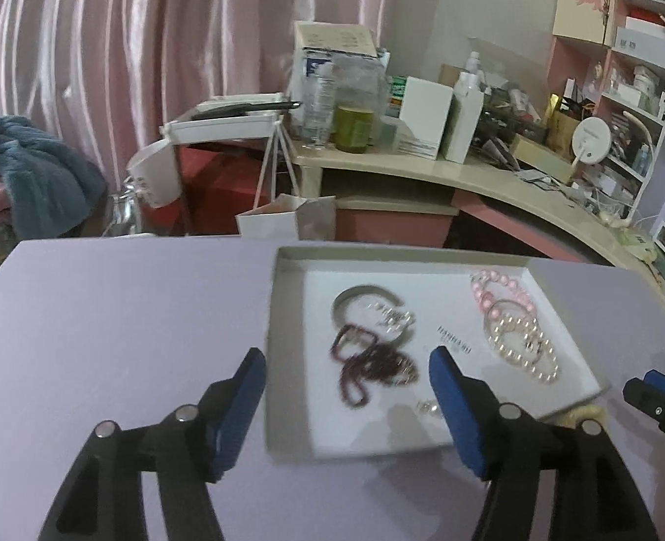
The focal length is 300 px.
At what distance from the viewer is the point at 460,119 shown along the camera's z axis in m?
0.609

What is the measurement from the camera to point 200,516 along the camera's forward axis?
40 millimetres

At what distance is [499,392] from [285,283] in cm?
20.9

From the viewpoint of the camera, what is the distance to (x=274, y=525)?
4.92 inches

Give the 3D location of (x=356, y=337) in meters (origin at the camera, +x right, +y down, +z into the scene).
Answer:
(0.019, 0.053, 0.234)

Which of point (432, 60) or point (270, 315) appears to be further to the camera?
point (432, 60)

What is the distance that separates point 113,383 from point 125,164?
0.893m

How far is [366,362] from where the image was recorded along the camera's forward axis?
0.703ft

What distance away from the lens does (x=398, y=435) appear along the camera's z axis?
17.6cm

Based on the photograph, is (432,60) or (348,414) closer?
(348,414)

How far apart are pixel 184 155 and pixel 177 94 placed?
0.908 ft

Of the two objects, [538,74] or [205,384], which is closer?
[205,384]

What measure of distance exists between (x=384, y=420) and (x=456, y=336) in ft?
0.344

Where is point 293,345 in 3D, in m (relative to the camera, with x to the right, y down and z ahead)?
(-0.030, 0.057, 0.226)

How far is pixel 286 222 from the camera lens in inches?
21.03

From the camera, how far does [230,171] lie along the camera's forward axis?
0.613 m

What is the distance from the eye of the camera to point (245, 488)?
0.463ft
